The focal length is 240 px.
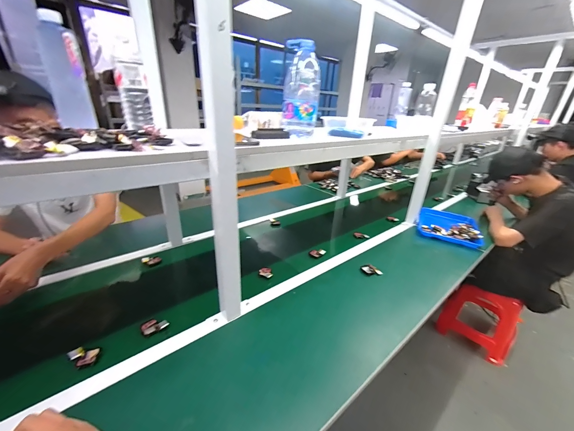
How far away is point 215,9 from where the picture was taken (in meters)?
0.358

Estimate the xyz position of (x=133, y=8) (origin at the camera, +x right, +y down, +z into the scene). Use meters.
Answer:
(-0.394, -0.531, 0.629)

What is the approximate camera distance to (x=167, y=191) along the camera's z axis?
81.6 centimetres

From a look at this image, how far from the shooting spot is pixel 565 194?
0.964 metres

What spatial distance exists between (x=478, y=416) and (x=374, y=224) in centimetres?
89.8

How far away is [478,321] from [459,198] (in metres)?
0.763

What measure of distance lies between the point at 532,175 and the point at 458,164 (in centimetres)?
150.1

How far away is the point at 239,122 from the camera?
708 mm

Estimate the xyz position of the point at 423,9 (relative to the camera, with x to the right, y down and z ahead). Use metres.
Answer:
(1.095, -1.644, 1.957)

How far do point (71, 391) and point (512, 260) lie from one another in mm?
1635

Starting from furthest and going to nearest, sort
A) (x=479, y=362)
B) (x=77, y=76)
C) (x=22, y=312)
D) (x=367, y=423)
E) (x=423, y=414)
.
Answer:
(x=479, y=362), (x=423, y=414), (x=367, y=423), (x=22, y=312), (x=77, y=76)

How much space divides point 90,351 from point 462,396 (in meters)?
1.452

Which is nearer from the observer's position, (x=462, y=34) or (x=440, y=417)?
(x=462, y=34)

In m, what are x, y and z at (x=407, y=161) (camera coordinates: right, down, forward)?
(1.171, -0.522, 2.378)

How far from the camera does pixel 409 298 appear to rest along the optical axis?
721mm

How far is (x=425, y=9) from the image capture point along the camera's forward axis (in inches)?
77.07

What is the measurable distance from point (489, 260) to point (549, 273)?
213 mm

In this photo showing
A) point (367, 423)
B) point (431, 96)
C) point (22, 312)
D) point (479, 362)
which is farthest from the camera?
point (479, 362)

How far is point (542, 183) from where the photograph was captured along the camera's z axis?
1.037m

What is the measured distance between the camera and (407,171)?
2.095m

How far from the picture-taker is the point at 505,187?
114.8 cm

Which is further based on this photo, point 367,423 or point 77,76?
point 367,423

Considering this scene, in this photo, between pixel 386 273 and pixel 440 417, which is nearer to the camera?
pixel 386 273
